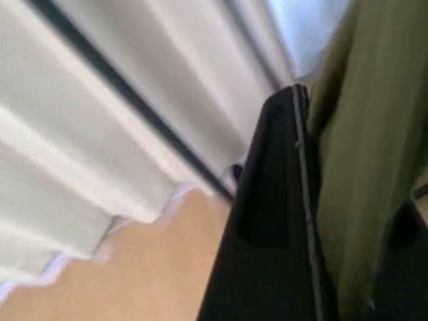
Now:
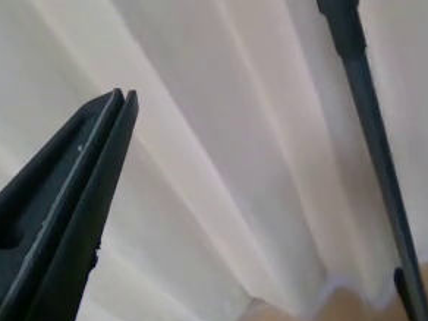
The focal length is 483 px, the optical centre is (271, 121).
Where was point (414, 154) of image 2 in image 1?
[203, 61]
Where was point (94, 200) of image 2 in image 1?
on the gripper
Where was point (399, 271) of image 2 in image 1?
[237, 167]
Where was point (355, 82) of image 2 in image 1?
[41, 9]
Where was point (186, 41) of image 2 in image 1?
out of view
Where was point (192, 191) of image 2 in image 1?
[4, 131]
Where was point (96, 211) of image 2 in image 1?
on the gripper
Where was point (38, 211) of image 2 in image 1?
on the gripper
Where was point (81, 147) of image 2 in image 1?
on the gripper
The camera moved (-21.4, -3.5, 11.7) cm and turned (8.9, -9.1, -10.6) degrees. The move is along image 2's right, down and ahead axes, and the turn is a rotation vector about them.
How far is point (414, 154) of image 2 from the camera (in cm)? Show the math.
Match in image 1: (203, 61)
Lens distortion: small
Corrected for the turn = (203, 61) rotated by (-8.9, 9.1, 10.6) degrees = (285, 132)
Shift in x = 285 - 414 = -129 px
Pixels from centre = 285 - 271 = 14 px
Depth = (focal length * move right - pixels from centre * move ahead) / shift = (483 * (-21.4) - 14 * 11.7) / (-129) = (-10336.2 - 163.8) / (-129) = -10500 / (-129) = 81.4 cm
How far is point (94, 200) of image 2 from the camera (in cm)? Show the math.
Match in image 1: it moves with the camera, so can't triangulate
Depth by eye ~ 12.3 cm
